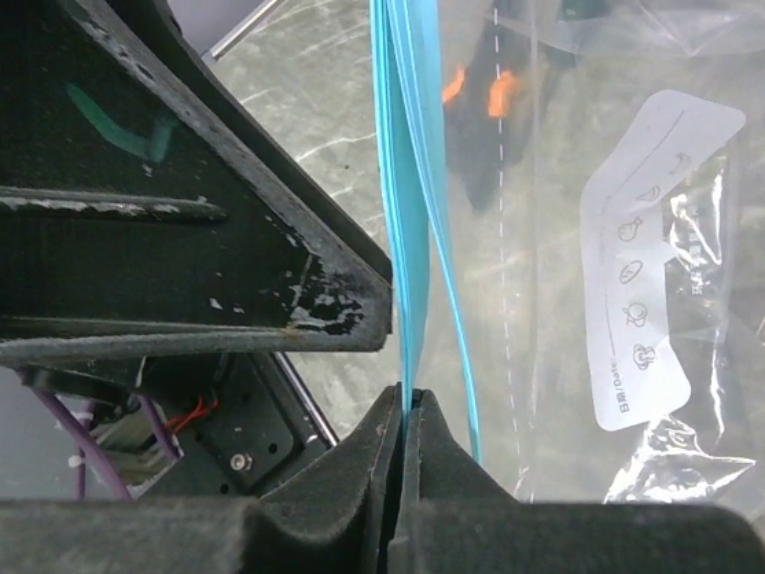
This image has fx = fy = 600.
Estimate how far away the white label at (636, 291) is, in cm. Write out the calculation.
Actual span ≈ 20.2 cm
Edge pixels: (608, 430), (677, 91)
Span in the image = √((677 − 608)² + (430 − 91)²) = 346 px
Distance = focal length × actual span ÷ span in the image = 600 × 20.2 ÷ 346 = 35.0 cm
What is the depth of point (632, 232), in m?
0.336
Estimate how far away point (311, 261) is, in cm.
10.6
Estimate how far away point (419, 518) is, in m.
0.033
